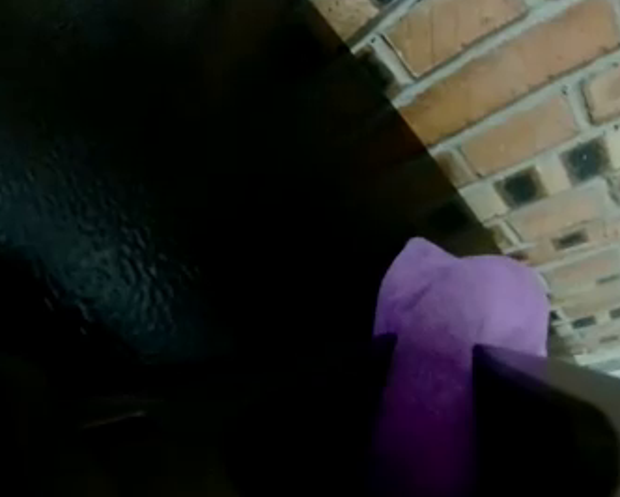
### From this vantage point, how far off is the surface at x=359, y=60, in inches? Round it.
8 in or so.

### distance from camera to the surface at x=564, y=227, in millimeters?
It's roughly 231 mm from the lens.

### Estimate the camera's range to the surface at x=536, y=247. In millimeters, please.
Roughly 271 mm.

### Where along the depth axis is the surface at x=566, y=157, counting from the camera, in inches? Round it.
7 in or so.

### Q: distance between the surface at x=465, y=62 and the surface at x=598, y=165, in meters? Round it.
The distance is about 0.17 m.

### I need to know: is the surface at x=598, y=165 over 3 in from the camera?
yes

